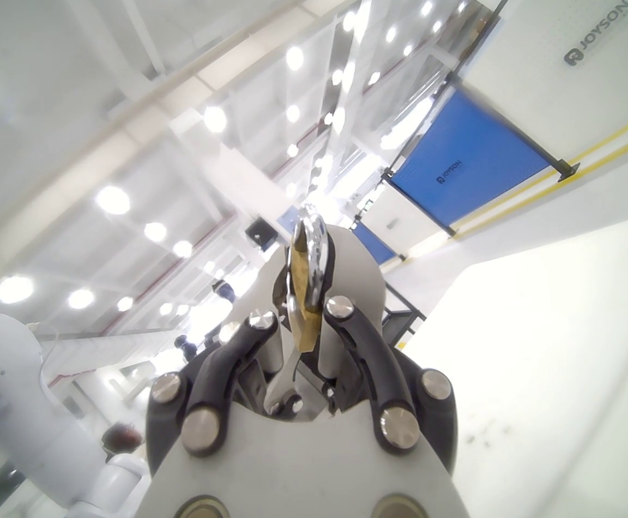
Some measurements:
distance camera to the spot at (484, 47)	5.2 feet
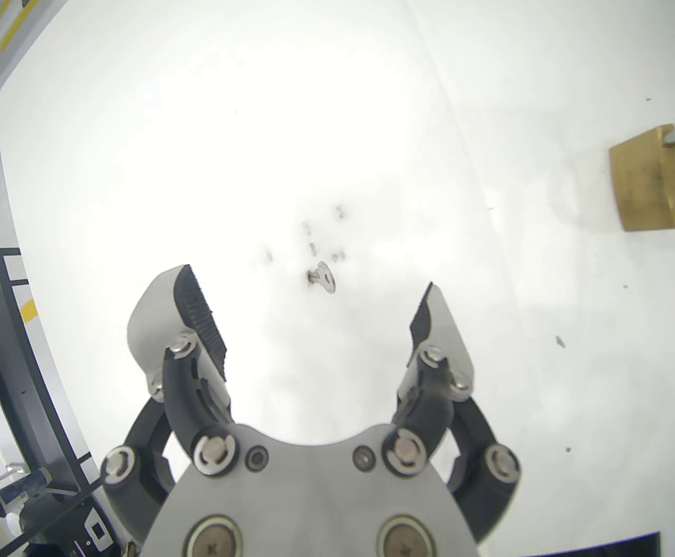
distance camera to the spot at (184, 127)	0.6 feet
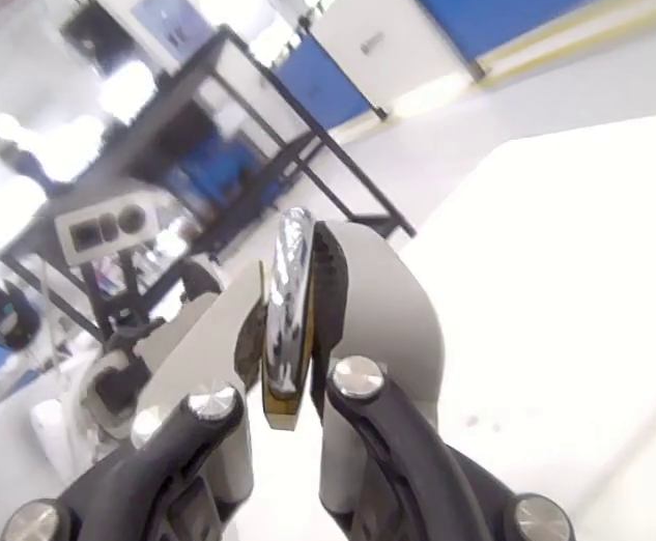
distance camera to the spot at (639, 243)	1.3 feet
